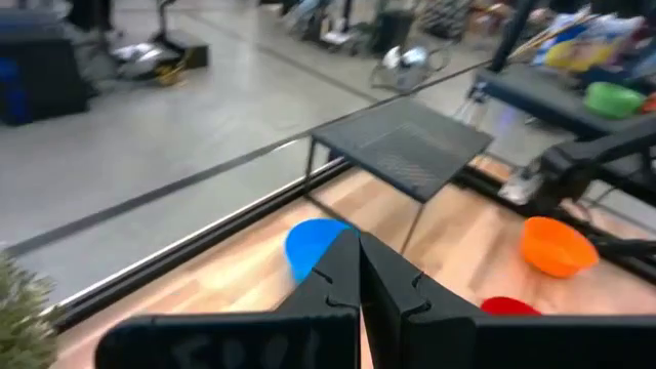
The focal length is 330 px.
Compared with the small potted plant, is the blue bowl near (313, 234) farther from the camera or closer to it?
farther

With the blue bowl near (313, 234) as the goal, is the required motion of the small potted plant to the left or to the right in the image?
right

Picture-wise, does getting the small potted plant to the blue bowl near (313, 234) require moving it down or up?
up

